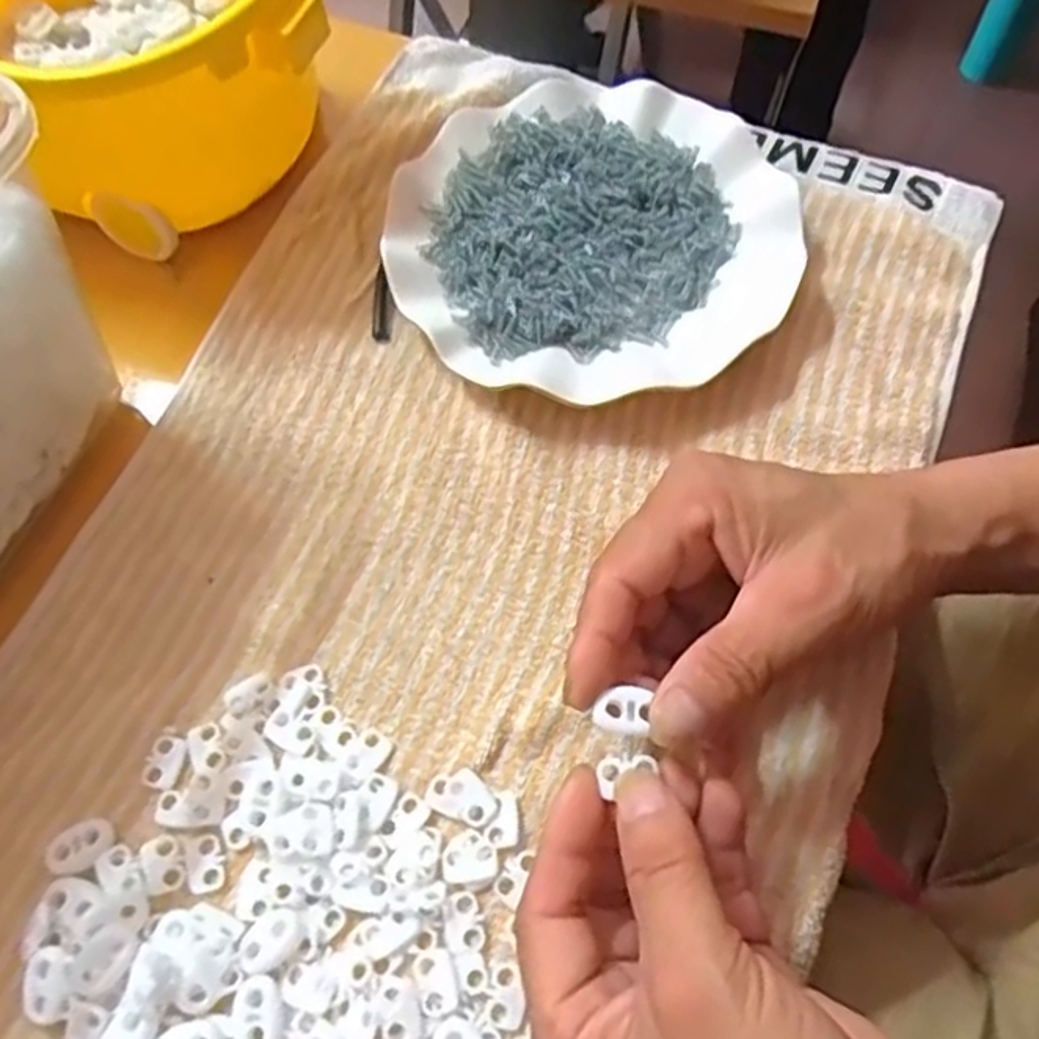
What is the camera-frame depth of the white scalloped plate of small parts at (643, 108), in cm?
41.2
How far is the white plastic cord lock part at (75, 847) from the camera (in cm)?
30.6
